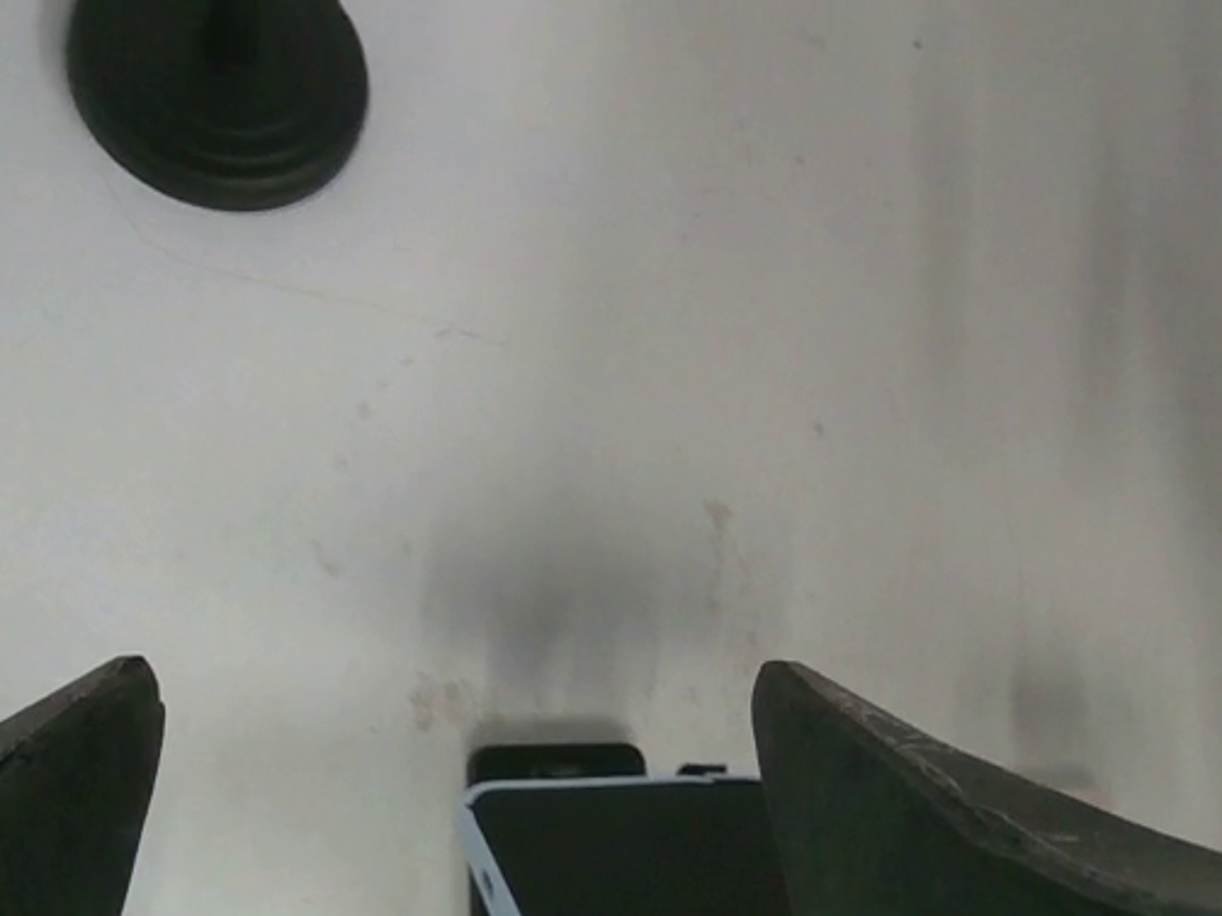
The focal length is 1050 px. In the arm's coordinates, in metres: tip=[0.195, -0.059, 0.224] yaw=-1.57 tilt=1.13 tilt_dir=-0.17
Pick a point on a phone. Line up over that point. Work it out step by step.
Phone: pixel (625, 863)
Going straight down, the gripper lands at: (235, 748)
Error right in the image ≈ 0.097 m
Error up in the image ≈ -0.034 m
Image right, in the arm's axes = (cos(yaw), sin(yaw)) = (cos(-1.57), sin(-1.57)) = (0.001, -1.000)
Image up, in the arm's axes = (-sin(yaw), cos(yaw)) = (1.000, 0.001)
Move = error right · image right + error up · image up = 0.097 · (0.001, -1.000) + (-0.034) · (1.000, 0.001) = (-0.034, -0.097) m
Target = tip + move = (0.195, -0.059) + (-0.034, -0.097) = (0.161, -0.156) m
Length of the move = √((-0.034)² + (-0.097)²) = 0.103 m
Lined up already (within 0.02 m)? 0.103 ≥ 0.02, so no
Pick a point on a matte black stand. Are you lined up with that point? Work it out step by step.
Matte black stand: pixel (217, 59)
Going straight down, the gripper lands at: (235, 748)
Error right in the image ≈ -0.021 m
Error up in the image ≈ 0.247 m
Image right, in the arm's axes = (cos(yaw), sin(yaw)) = (cos(-1.57), sin(-1.57)) = (0.001, -1.000)
Image up, in the arm's axes = (-sin(yaw), cos(yaw)) = (1.000, 0.001)
Move = error right · image right + error up · image up = -0.021 · (0.001, -1.000) + 0.247 · (1.000, 0.001) = (0.247, 0.021) m
Target = tip + move = (0.195, -0.059) + (0.247, 0.021) = (0.442, -0.038) m
Length of the move = √(0.247² + 0.021²) = 0.248 m
Lined up (within 0.02 m)? 0.248 ≥ 0.02, so no
